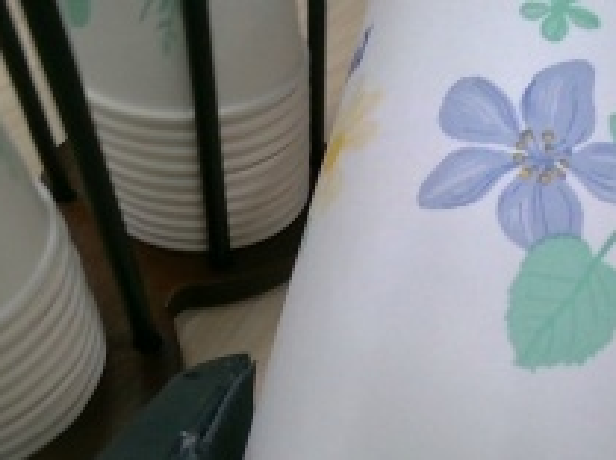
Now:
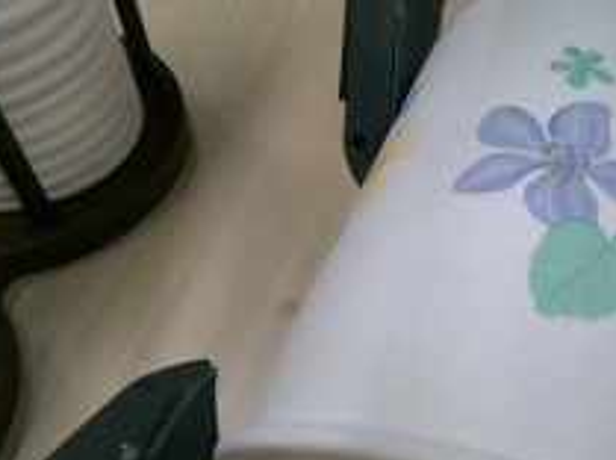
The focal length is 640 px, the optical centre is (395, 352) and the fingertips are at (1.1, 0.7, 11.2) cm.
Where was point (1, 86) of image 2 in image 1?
[229, 155]
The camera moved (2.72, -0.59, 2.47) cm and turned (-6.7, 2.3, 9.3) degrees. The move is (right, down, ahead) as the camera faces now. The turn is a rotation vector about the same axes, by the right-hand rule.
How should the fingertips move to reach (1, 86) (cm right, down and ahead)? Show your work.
Same point in image 1: (229, 155)
Lens distortion: small
With the camera's turn undone = (229, 155) rotated by (6.7, -2.3, -9.3) degrees = (156, 101)
Disparity in x = 156 - 1 = 155 px
Pixels from centre = 156 - 395 = -239 px
Depth = (focal length * move right - pixels from centre * move ahead) / disparity = (640 * 2.72 - (-239) * 2.47) / 155 = (1740.8 - (-590.33)) / 155 = 2331.13 / 155 = 15.0 cm
Right of the camera = (x - centre x) * depth / focal length = (1 - 395) * 15.0 / 640 = -9.2 cm
Down from the camera = (y - centre y) * depth / focal length = (86 - 352) * 15.0 / 640 = -6.2 cm
From the fingertips = (right, down, depth) - fingertips = (-9.2, -6.2, 15.0) - (1.1, 0.7, 11.2) = (-10.3, -6.9, 3.8) cm
Between the fingers? no
